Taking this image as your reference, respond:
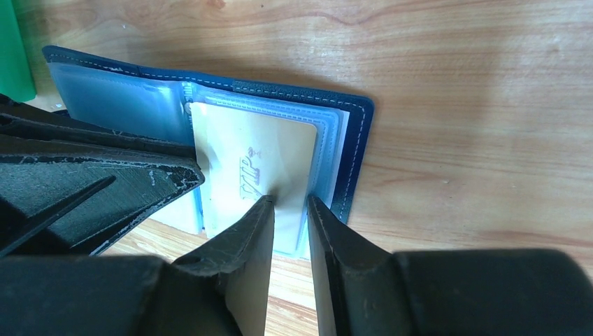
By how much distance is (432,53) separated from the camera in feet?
0.33

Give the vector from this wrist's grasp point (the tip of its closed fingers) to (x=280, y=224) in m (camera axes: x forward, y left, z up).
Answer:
(0.011, 0.001, -0.013)

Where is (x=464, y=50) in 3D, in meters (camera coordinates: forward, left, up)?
(0.096, -0.055, 0.037)

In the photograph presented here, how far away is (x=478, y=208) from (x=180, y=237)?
21.1cm

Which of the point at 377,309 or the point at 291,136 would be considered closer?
the point at 377,309

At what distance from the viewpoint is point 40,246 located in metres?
0.12

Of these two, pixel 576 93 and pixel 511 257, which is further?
pixel 576 93

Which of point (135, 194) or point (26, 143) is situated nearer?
point (26, 143)

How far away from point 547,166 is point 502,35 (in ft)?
0.16

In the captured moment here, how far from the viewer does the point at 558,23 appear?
84 mm

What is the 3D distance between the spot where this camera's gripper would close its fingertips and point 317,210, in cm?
3.3

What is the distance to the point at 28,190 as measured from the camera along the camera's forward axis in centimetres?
11.1

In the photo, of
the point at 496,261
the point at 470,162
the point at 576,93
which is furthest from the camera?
the point at 470,162

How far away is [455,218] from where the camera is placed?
12.6 centimetres

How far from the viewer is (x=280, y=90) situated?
0.412 feet

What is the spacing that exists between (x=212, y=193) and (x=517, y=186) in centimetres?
13.5

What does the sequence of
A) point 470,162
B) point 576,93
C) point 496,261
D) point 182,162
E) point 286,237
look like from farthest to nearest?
point 286,237 > point 182,162 > point 470,162 > point 576,93 > point 496,261

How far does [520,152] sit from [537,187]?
1.5cm

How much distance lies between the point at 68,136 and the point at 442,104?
0.15 m

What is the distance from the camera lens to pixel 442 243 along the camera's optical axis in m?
0.14

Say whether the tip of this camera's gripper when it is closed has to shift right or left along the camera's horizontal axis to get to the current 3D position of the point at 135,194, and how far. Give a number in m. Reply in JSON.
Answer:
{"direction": "left", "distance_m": 0.063}

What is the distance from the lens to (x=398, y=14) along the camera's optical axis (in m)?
0.10

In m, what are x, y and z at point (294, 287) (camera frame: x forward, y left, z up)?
(0.204, -0.001, -0.082)

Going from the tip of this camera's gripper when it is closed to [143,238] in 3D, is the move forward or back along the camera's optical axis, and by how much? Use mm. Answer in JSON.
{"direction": "forward", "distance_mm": 124}

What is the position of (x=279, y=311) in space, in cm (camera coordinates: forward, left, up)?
(22.9, 1.1, -11.1)

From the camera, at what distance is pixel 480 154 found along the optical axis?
0.359 feet

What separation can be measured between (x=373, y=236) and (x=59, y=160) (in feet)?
0.46
